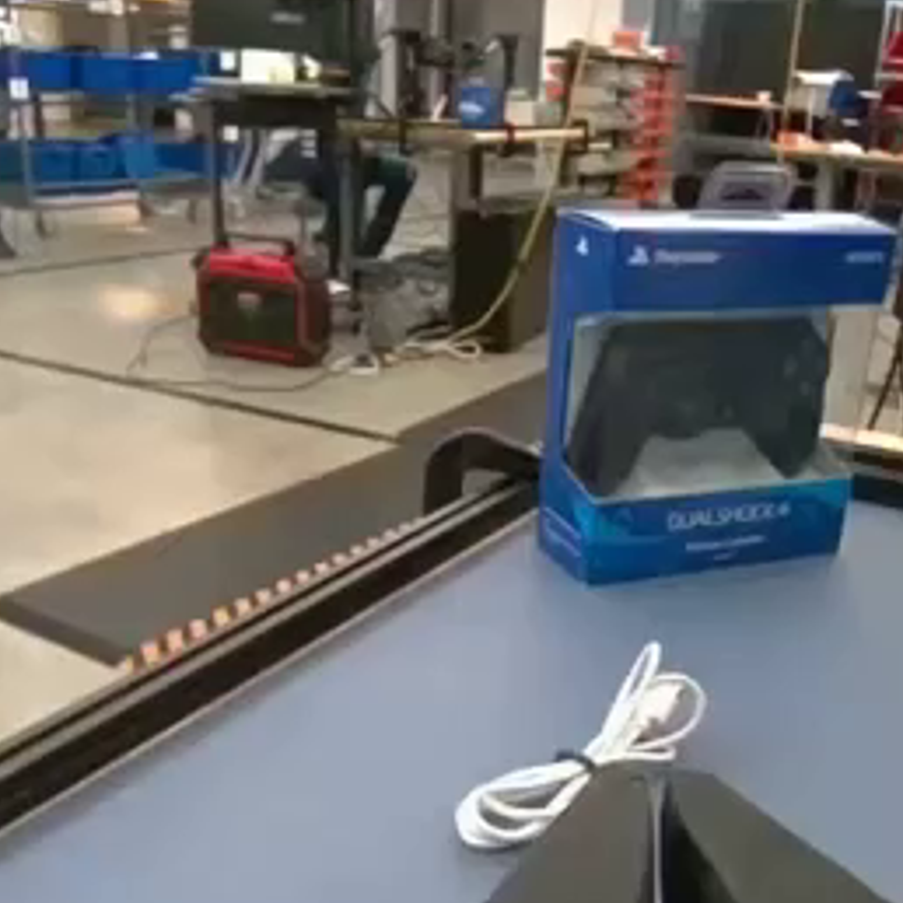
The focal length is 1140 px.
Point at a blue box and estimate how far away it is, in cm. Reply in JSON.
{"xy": [712, 302], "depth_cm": 61.8}
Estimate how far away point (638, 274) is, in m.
0.590
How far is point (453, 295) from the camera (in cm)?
555.5
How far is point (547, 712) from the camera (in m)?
0.522
